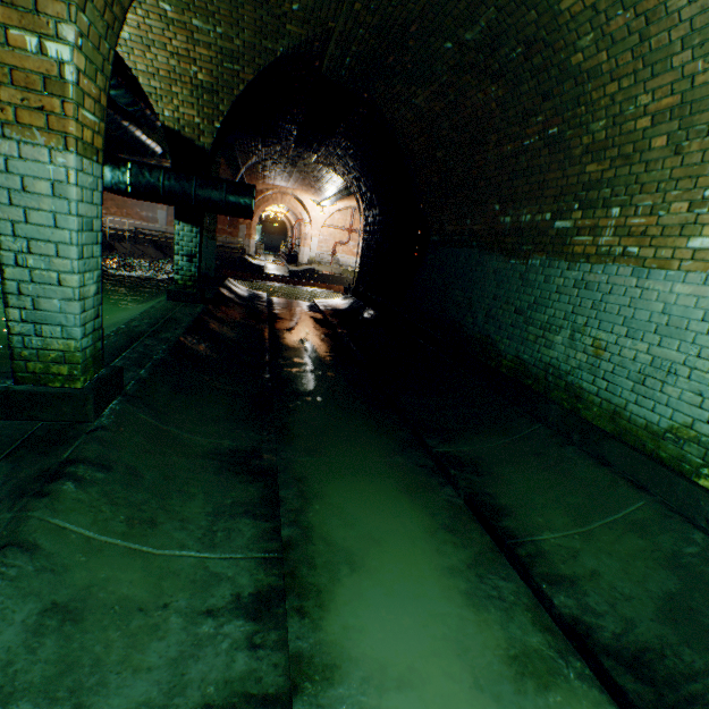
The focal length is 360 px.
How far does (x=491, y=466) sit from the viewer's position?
3.65 meters

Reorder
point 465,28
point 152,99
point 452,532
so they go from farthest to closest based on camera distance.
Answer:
point 152,99 > point 465,28 > point 452,532

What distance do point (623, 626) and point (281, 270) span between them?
2530cm

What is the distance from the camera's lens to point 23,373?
2.55 m

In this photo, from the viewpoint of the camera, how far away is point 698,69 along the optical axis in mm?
2788

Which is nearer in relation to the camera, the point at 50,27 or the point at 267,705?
the point at 267,705

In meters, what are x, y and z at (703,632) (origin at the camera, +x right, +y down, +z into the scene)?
(2.04, 1.63, 2.11)

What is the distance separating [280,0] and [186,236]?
155 inches

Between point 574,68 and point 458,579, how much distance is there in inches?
188

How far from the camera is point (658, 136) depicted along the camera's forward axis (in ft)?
10.4

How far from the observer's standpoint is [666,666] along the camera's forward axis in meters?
1.95

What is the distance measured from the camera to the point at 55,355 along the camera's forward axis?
256 cm

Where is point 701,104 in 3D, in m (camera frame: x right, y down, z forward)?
(2.71, -1.94, 2.84)

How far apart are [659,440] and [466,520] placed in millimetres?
1799

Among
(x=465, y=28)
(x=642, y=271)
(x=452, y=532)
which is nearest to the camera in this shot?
(x=452, y=532)

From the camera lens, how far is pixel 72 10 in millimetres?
1998

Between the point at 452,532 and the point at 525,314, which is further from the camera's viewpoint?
the point at 525,314

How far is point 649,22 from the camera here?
292cm

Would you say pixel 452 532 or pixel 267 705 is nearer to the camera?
pixel 267 705

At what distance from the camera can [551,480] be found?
11.1 feet

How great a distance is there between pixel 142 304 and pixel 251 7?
17.6ft

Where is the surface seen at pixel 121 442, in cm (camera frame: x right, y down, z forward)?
(-168, 64, 262)

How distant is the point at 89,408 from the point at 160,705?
1929mm
